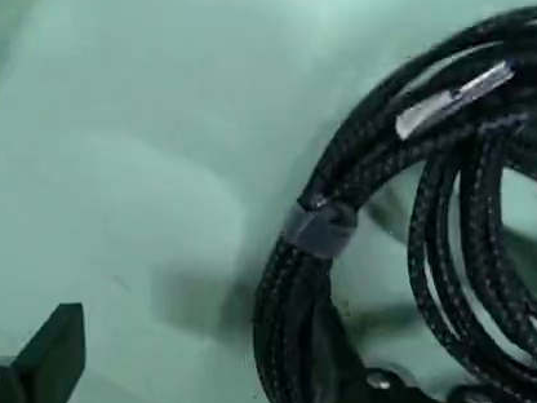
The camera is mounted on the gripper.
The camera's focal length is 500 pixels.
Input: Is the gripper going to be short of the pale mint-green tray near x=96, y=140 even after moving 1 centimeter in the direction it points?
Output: yes
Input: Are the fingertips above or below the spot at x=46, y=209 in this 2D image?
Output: below
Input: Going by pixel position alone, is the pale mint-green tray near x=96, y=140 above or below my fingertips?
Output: above
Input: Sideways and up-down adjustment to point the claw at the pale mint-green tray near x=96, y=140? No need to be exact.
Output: left by 4 centimeters, then up by 5 centimeters
